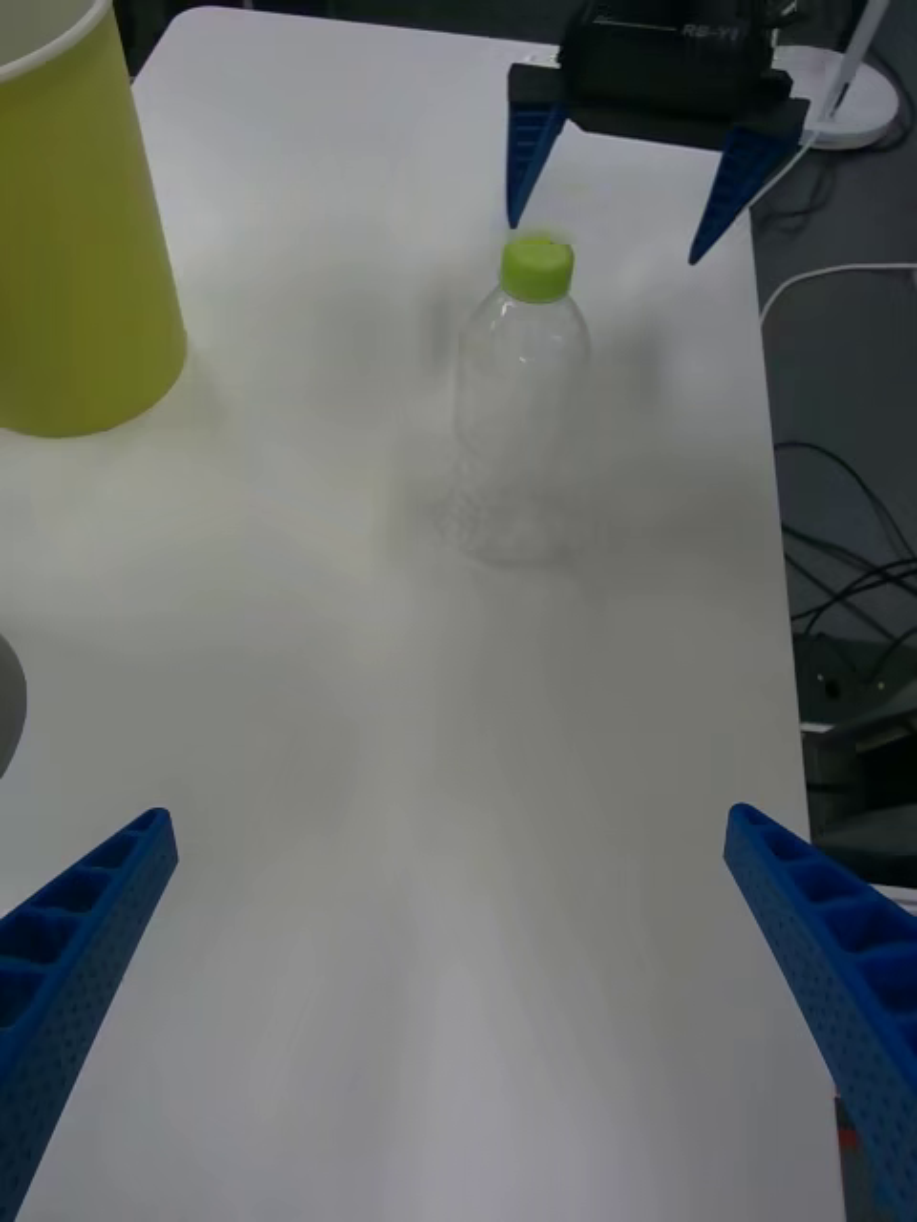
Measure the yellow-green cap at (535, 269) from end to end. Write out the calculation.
True size ≈ 2.8 cm
Edge pixels: (501, 269), (572, 269)
Size in the image = 572 - 501 = 71 px
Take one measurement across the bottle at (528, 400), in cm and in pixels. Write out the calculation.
True size ≈ 5.8 cm
Edge pixels: (457, 395), (577, 404)
Size in the image = sqrt((577 - 457)^2 + (404 - 395)^2) = 120 px
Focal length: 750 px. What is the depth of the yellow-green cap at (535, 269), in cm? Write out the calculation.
Depth = focal length * true size / size in the image = 750 * 2.8 / 71 = 29.6 cm
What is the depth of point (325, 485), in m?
0.49
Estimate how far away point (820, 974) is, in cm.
11.3
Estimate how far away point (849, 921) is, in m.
0.12
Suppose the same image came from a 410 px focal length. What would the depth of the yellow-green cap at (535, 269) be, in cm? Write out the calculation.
Depth = focal length * true size / size in the image = 410 * 2.8 / 71 = 16.2 cm
